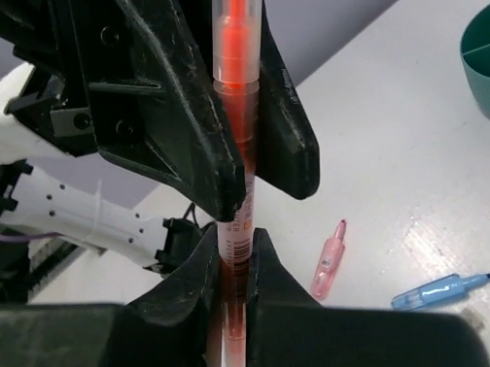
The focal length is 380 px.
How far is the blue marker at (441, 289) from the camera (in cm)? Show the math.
Actual size ≈ 2.6 cm
Edges: (439, 280), (446, 303)
Size in the image = √((446 − 439)² + (303 − 280)²) = 24 px
Distance from the camera = focal length × actual size / size in the image = 380 × 2.6 / 24 = 41.2 cm
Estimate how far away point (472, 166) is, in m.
0.487
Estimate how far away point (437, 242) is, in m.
0.468
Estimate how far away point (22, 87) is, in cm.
26.5
